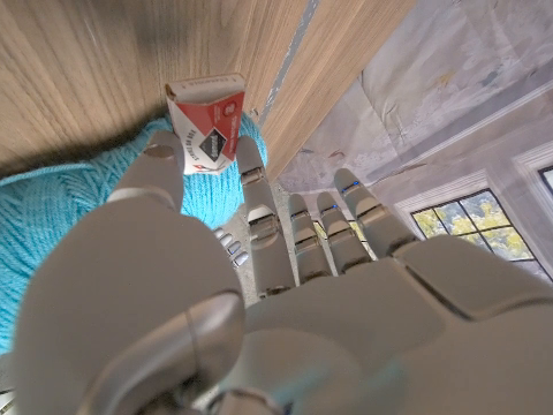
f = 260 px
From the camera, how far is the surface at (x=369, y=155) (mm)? approx. 594 mm
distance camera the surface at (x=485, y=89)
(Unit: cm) approx. 37.8 cm
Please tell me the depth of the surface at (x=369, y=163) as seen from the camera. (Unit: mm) approx. 604 mm
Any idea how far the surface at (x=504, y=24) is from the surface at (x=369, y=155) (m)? approx. 0.290 m
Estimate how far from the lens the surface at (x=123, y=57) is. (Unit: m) approx. 0.171 m
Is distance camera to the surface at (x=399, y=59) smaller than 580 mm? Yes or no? yes
